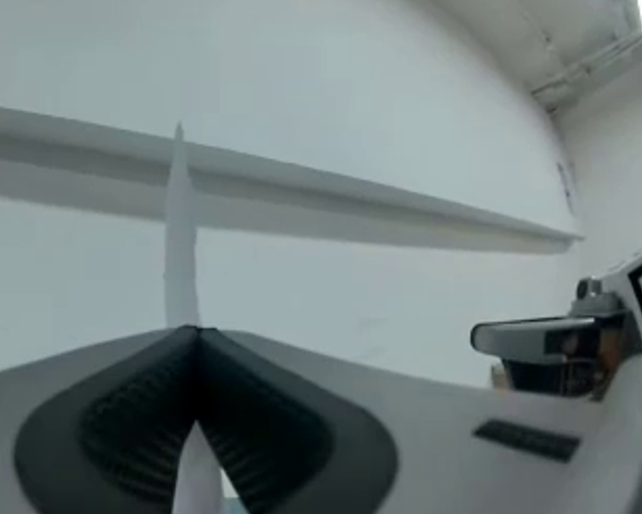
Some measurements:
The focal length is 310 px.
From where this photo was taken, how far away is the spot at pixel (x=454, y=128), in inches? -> I'd say 58.3 in.
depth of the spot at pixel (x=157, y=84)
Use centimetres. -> 55.6 cm or so.
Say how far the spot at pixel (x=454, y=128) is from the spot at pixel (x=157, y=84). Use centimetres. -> Roughly 137.1 cm.
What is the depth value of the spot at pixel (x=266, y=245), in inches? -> That's 34.9 in.
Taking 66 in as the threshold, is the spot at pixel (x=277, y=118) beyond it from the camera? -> no
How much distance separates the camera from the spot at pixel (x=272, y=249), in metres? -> Estimated at 0.900 m.
